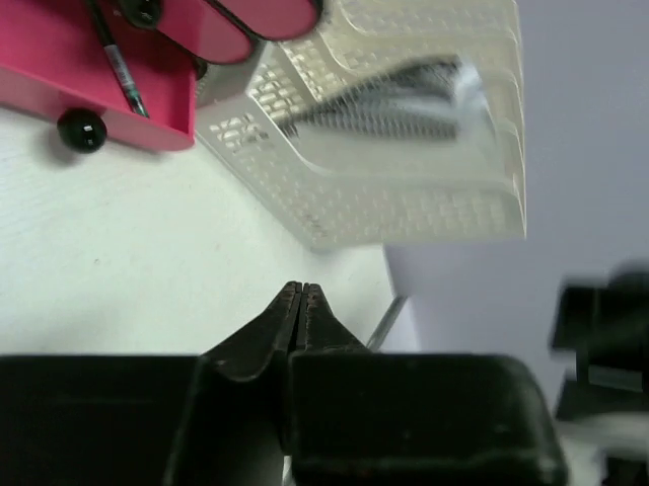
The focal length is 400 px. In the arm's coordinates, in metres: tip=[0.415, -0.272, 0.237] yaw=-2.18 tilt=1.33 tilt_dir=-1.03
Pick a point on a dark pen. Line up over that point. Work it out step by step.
Dark pen: at (120, 70)
Going straight down, the gripper lands at: (24, 305)
Offset right in the picture: about 0.029 m
Offset up in the picture: about 0.185 m
Picture right, in the arm's axes = (cos(yaw), sin(yaw)) = (cos(-2.18), sin(-2.18)) = (-0.572, -0.820)
Picture up, in the arm's axes = (-sin(yaw), cos(yaw)) = (0.820, -0.572)
Move = offset right * picture right + offset up * picture up = 0.029 * (-0.572, -0.820) + 0.185 * (0.820, -0.572) = (0.135, -0.130) m
Goal = tip + move = (0.415, -0.272) + (0.135, -0.130) = (0.550, -0.402) m
Length of the move = sqrt(0.135^2 + (-0.130)^2) = 0.187 m
Lined up to begin with (within 0.02 m)? 0.187 >= 0.02, so no
